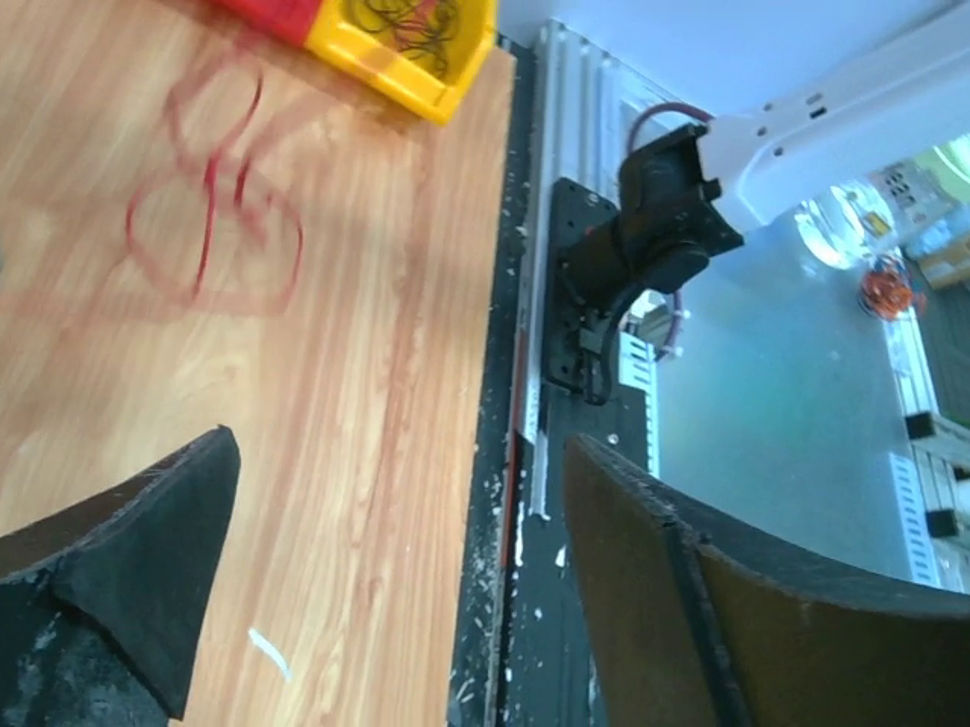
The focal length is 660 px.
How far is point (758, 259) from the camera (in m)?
0.69
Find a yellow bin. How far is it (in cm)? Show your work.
Pixel: (370, 59)
Opposite edges: (326, 62), (482, 62)
Apparent span = 482 − 326 = 156 px
Actual span ≈ 11.5 cm
Depth = focal length × actual span / apparent span = 660 × 11.5 / 156 = 48.7 cm
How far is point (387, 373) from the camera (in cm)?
43.6
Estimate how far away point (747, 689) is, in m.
0.07
